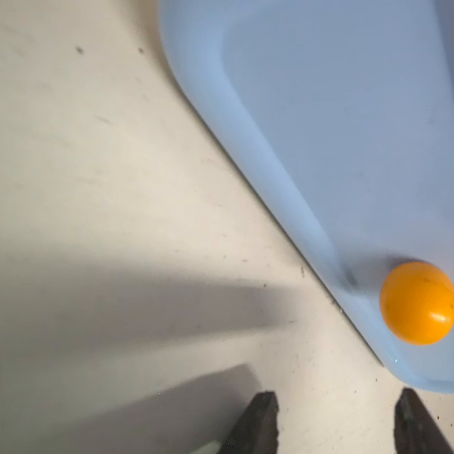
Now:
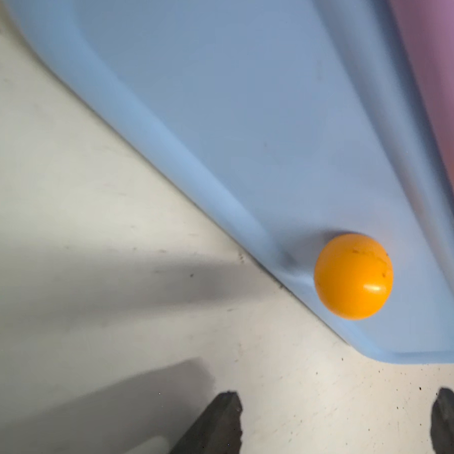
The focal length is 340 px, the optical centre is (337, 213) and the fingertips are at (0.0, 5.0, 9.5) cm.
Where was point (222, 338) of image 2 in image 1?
[284, 349]
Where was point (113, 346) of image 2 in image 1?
[192, 349]
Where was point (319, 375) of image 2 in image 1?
[356, 394]
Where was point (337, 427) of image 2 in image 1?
[368, 448]
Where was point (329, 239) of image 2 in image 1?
[395, 265]
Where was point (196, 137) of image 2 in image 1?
[296, 158]
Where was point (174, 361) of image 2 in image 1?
[232, 364]
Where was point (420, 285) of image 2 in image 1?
out of view
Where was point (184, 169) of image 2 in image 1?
[277, 186]
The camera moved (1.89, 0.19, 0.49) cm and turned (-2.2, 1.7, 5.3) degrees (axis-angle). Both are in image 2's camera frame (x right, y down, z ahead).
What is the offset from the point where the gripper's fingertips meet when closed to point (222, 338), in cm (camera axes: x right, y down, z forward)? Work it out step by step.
Match in image 1: (284, 349)
Lens distortion: small
Without the rotation = (284, 349) rotated by (2.2, -1.7, -5.3) degrees = (287, 339)
Disparity in x = 287 − 222 = 65 px
Pixels from centre = 287 − 337 = -50 px
Depth = (focal length × move right − pixels from centre × move ahead) / disparity = (340 × 1.89 − (-50) × 0.49) / 65 = (642.6 − (-24.5)) / 65 = 667.1 / 65 = 10.3 cm
Right of the camera ≈ -3.5 cm
Down from the camera ≈ 3.6 cm
From the fingertips = (right, down, depth) − fingertips = (-3.5, 3.6, 10.3) − (0.0, 5.0, 9.5) = (-3.5, -1.4, 0.8) cm
Would the fingertips close on that exact spot? maybe
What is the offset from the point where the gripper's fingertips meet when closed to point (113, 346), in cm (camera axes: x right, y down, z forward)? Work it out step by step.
Match in image 1: (192, 349)
Lens distortion: small
Without the rotation = (192, 349) rotated by (2.2, -1.7, -5.3) degrees = (195, 349)
Disparity in x = 195 − 113 = 82 px
Pixels from centre = 195 − 337 = -142 px
Depth = (focal length × move right − pixels from centre × move ahead) / disparity = (340 × 1.89 − (-142) × 0.49) / 82 = (642.6 − (-69.58)) / 82 = 712.18 / 82 = 8.7 cm
Right of the camera ≈ -5.7 cm
Down from the camera ≈ 3.2 cm
From the fingertips = (right, down, depth) − fingertips = (-5.7, 3.2, 8.7) − (0.0, 5.0, 9.5) = (-5.7, -1.8, -0.8) cm
Would the fingertips close on that exact spot? no
